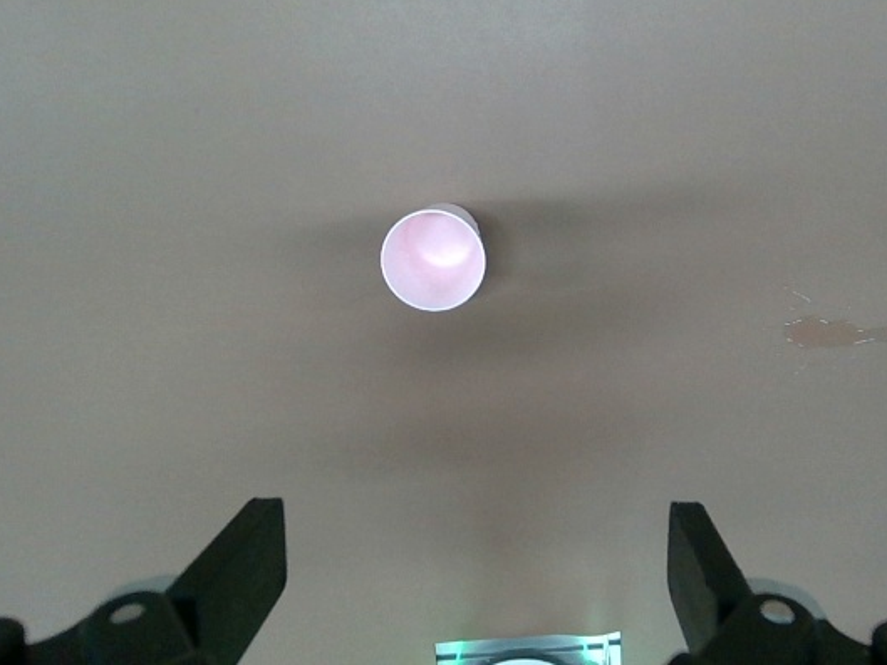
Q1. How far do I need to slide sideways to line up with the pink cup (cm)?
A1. Left by 6.5 cm.

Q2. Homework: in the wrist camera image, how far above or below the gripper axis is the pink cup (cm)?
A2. Up by 4.1 cm.

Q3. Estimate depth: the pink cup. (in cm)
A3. 54.8 cm.

